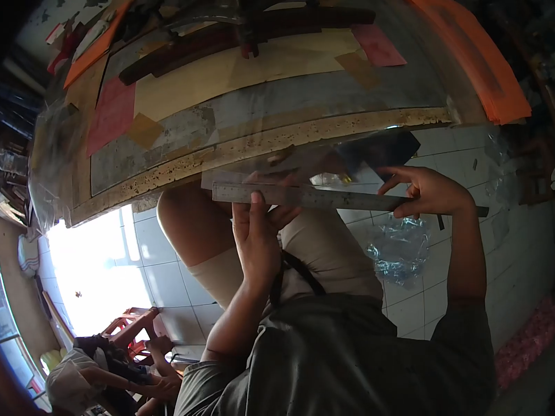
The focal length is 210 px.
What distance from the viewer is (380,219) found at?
114.8 centimetres

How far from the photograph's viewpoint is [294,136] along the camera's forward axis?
29.8cm

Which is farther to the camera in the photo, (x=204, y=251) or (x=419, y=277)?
(x=419, y=277)

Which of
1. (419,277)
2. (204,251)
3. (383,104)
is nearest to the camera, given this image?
(383,104)

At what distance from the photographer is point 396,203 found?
0.309 m

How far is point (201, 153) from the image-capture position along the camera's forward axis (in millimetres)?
300

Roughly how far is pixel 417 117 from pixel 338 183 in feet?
2.867

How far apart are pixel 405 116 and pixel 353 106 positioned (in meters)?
0.100

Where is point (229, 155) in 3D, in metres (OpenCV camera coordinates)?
(-0.070, -0.076, 0.300)

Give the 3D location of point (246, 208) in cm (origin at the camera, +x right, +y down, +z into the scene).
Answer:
(-4.5, 0.0, 30.2)

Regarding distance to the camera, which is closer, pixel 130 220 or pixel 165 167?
pixel 165 167

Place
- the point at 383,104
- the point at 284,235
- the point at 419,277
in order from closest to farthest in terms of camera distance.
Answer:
the point at 383,104, the point at 284,235, the point at 419,277

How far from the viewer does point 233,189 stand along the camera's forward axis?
0.295 metres

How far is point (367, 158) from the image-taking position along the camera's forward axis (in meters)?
1.125

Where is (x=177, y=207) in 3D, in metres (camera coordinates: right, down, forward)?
(-0.216, 0.000, 0.426)

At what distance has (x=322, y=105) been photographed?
29.4 cm

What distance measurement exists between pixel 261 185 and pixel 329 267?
0.898 ft

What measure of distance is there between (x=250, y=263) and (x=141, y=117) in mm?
318

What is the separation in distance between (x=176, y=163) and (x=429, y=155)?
1.498m

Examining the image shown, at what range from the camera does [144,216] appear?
3.987 feet

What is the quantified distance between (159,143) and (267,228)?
22.5cm

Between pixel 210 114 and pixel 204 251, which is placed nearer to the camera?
pixel 210 114

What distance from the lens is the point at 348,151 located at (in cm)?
113.3
